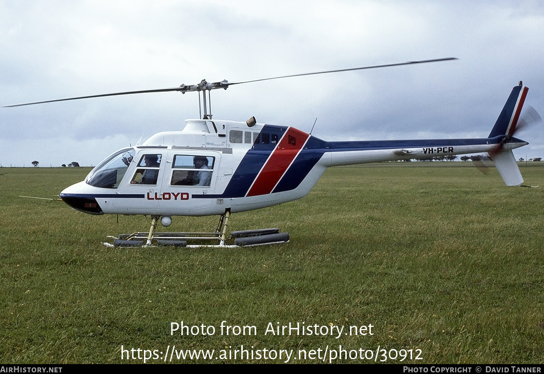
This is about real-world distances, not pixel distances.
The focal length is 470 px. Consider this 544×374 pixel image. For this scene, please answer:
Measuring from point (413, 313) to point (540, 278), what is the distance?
133 inches

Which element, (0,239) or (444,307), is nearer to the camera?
(444,307)

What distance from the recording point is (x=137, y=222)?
1532 centimetres

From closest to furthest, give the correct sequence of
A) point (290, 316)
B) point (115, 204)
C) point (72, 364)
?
point (72, 364) → point (290, 316) → point (115, 204)

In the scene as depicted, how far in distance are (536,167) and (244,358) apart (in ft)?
255

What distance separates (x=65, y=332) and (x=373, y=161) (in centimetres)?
855

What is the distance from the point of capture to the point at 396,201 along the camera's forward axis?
21538 mm

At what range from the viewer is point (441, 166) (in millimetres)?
78786

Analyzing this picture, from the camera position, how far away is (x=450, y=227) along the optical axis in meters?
14.4

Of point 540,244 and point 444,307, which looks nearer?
point 444,307

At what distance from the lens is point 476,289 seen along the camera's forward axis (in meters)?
7.82

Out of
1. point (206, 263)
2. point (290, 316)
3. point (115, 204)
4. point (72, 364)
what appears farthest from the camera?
point (115, 204)

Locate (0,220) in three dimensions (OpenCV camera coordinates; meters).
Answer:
(-8.88, 1.11, 15.35)

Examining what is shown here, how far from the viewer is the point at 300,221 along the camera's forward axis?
619 inches

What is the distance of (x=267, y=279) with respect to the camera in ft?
27.1

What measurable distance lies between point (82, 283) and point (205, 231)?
6.08m

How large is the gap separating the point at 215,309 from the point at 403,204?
1510cm

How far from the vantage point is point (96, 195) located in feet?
37.1

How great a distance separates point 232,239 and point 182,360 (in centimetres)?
732

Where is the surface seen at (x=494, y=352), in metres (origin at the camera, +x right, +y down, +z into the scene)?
(2.60, 1.93, 5.48)

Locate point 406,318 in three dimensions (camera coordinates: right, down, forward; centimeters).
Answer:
(185, 182, 644)

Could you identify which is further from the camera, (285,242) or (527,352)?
(285,242)

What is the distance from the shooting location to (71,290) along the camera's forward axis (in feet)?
24.7
